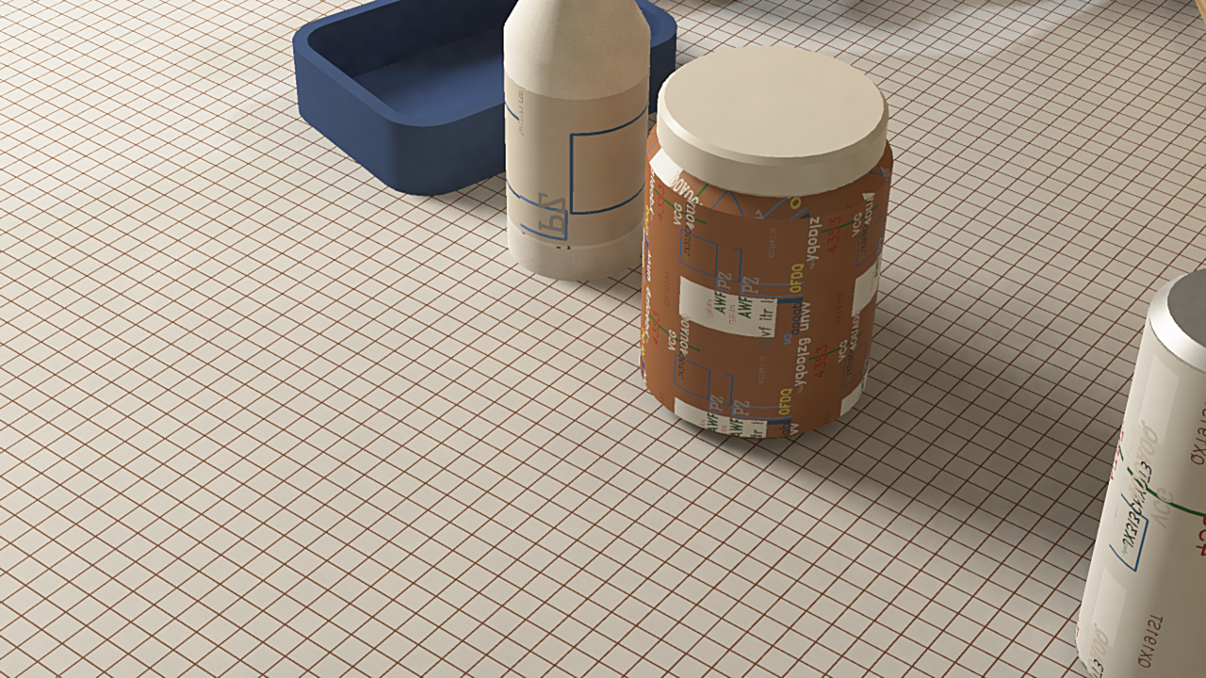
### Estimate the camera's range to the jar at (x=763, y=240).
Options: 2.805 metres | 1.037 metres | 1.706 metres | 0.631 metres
0.631 metres

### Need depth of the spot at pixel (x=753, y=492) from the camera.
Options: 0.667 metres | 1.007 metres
0.667 metres

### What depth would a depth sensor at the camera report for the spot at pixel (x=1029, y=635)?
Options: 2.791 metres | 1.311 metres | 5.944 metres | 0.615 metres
0.615 metres

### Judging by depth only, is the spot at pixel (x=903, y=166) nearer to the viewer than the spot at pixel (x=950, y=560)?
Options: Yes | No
No

